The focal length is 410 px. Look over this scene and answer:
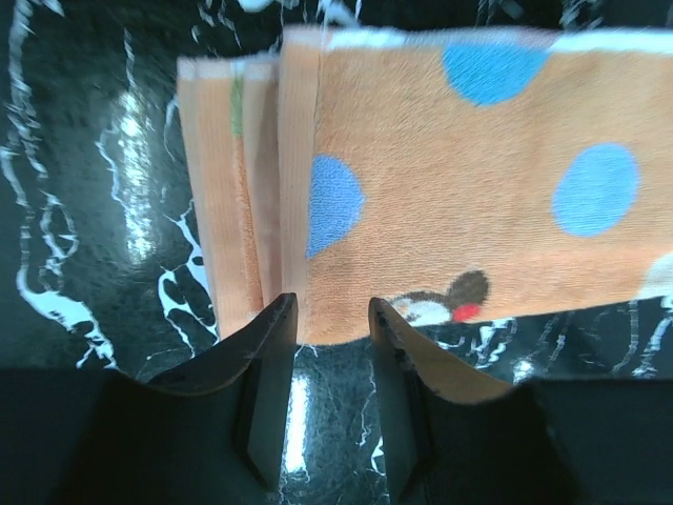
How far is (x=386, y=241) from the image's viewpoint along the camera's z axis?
171 millimetres

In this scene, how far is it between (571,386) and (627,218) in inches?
8.01

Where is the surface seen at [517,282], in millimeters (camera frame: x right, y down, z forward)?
(86, 12, 195)

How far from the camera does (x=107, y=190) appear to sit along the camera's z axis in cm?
16.3

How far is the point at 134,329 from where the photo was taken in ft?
0.622

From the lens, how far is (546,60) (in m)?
0.156

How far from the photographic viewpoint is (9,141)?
0.149 m

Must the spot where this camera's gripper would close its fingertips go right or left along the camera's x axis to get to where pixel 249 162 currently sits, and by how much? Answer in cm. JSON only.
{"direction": "left", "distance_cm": 3.2}

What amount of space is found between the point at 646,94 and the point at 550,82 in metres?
0.048

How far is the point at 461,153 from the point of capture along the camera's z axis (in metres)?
0.165

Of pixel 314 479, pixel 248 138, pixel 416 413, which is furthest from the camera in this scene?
pixel 314 479

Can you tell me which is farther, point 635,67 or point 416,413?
point 635,67

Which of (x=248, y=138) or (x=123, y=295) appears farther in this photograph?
(x=123, y=295)

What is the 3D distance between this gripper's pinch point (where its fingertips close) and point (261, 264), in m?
0.042

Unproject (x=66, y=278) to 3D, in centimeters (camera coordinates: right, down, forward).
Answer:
(-11.6, 0.9, 17.4)

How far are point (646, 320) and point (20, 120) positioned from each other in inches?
13.56

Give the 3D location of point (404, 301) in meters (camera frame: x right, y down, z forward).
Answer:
(0.030, 0.020, 0.183)

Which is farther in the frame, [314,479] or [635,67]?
[314,479]

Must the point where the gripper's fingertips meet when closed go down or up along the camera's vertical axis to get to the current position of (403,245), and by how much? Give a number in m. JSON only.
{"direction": "up", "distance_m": 0.024}

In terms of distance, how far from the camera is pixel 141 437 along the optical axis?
0.042 meters

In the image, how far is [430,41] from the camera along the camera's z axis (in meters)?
0.145

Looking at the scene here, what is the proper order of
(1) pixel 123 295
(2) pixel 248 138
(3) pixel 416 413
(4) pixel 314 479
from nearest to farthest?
(3) pixel 416 413 → (2) pixel 248 138 → (1) pixel 123 295 → (4) pixel 314 479

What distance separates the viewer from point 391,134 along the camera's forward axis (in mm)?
155

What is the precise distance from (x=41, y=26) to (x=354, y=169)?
11.7cm

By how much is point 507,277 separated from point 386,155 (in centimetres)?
8.5

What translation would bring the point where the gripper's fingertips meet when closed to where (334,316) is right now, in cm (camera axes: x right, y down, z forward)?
(0.1, 0.7, 3.1)

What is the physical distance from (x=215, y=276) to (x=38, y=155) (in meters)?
0.080
